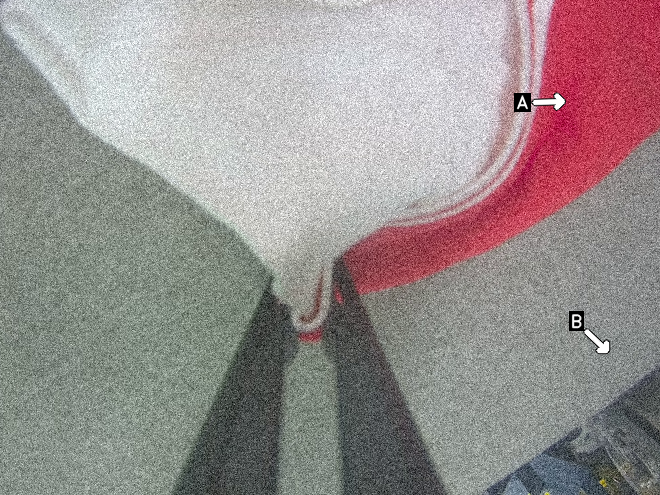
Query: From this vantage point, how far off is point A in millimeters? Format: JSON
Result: {"answer_mm": 108}
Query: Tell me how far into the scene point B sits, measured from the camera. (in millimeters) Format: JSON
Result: {"answer_mm": 143}
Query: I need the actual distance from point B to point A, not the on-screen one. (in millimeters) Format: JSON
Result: {"answer_mm": 107}
